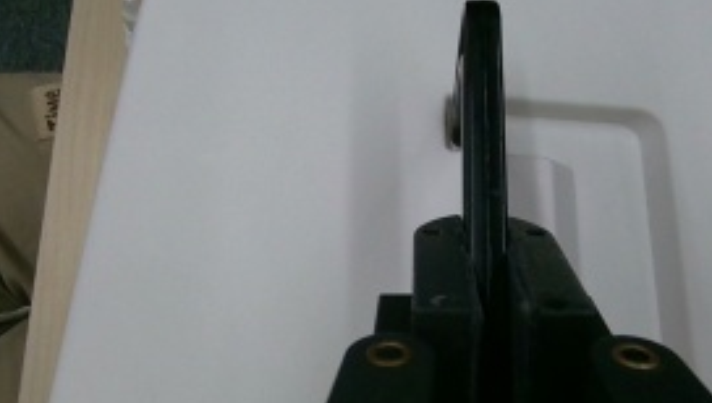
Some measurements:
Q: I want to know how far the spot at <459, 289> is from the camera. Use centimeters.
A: Approximately 8.1 centimeters.
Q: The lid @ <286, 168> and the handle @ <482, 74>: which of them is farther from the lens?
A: The lid.
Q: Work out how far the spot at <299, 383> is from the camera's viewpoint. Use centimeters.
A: Approximately 14.4 centimeters.
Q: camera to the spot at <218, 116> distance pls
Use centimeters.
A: Approximately 17.7 centimeters.
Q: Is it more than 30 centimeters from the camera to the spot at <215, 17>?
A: No.
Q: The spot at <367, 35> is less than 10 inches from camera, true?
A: Yes.
